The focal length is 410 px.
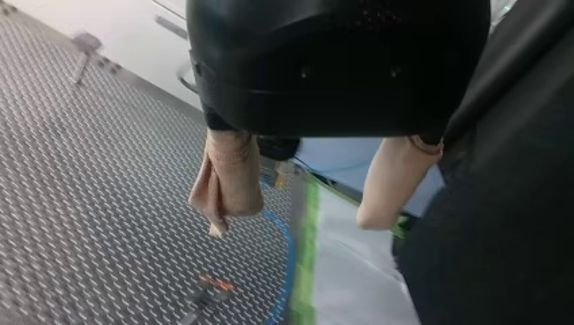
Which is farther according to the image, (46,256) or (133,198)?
(133,198)

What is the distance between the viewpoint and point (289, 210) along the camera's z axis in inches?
36.44

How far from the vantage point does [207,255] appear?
69.3 cm

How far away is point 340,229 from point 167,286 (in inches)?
19.65

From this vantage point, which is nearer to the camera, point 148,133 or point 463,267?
point 148,133

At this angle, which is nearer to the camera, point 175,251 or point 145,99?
point 175,251

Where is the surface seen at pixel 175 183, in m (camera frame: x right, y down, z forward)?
(-0.220, 0.015, 0.777)

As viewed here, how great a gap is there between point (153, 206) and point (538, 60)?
3.788 feet

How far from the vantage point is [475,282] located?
88.4 cm

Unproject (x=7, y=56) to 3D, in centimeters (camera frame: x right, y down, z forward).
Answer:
(-53.3, -22.4, 77.0)

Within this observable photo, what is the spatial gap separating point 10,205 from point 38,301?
0.499 feet

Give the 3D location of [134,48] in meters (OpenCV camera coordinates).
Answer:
(-0.430, -0.349, 1.132)

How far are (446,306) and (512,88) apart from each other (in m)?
0.75

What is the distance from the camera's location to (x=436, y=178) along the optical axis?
1.44 m

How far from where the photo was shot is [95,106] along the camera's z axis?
81.1 centimetres

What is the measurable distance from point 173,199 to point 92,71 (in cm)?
37.9

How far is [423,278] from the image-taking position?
1012mm

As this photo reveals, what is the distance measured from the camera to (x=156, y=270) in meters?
0.61

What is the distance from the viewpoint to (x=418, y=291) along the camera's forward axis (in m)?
1.00

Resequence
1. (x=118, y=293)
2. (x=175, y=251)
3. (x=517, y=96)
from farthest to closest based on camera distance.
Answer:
1. (x=517, y=96)
2. (x=175, y=251)
3. (x=118, y=293)

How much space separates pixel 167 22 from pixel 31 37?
55.2 cm

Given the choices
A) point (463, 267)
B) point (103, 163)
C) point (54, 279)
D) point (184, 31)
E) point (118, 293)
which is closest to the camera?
point (54, 279)

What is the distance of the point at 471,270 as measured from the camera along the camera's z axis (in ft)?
2.95
